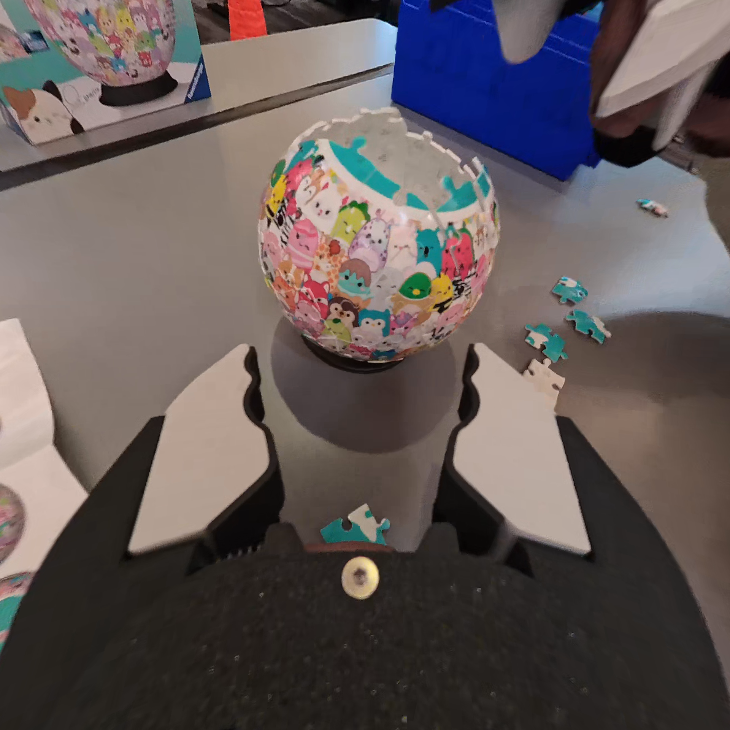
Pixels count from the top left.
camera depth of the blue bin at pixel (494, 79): 354 mm
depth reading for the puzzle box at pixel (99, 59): 273 mm
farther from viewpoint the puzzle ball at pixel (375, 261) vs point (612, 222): Point (612, 222)
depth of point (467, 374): 118 mm
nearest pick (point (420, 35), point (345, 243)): Point (345, 243)
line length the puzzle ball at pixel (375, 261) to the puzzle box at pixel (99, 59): 368 mm
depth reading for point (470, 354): 118 mm
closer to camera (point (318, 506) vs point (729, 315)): Point (318, 506)
